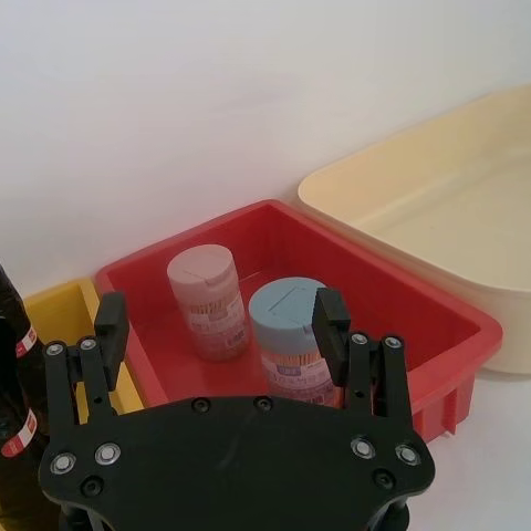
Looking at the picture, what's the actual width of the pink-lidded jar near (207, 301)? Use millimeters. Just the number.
46

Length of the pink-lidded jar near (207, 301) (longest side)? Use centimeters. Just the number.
9.1

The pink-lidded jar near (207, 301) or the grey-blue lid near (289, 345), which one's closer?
grey-blue lid

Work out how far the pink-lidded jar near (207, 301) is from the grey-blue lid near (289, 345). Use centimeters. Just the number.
8.3

